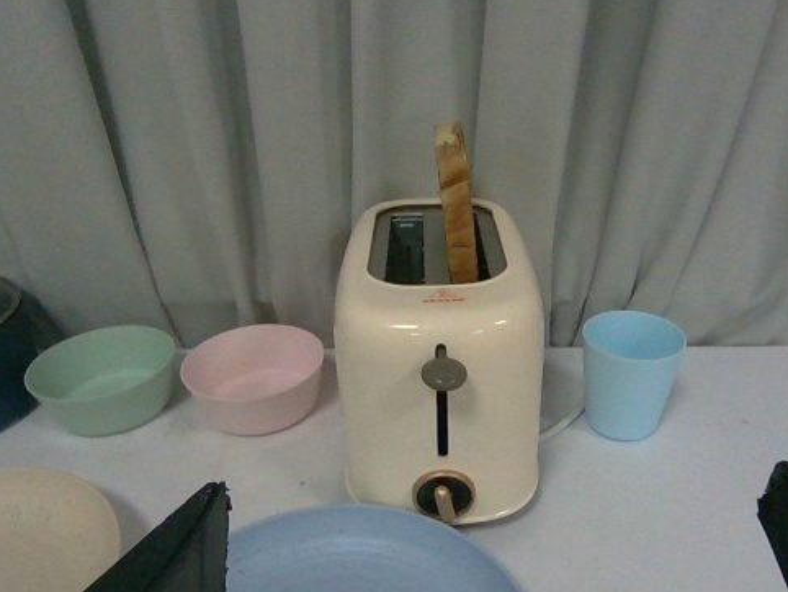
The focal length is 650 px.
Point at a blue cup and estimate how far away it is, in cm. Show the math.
Pixel: (613, 365)
Edges: (634, 311), (634, 439)
Apparent size = 439 - 311 = 128 px
Actual size: about 10.1 cm
Depth = focal length * actual size / apparent size = 650 * 10.1 / 128 = 51.3 cm
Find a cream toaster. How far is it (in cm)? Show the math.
Pixel: (438, 357)
Edges: (337, 361), (541, 361)
Apparent size = 541 - 337 = 204 px
Actual size: about 12.0 cm
Depth = focal length * actual size / apparent size = 650 * 12.0 / 204 = 38.2 cm
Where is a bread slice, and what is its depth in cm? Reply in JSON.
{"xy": [453, 164], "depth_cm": 40.2}
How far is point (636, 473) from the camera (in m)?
0.481
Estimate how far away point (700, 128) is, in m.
0.487
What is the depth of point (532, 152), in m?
0.492
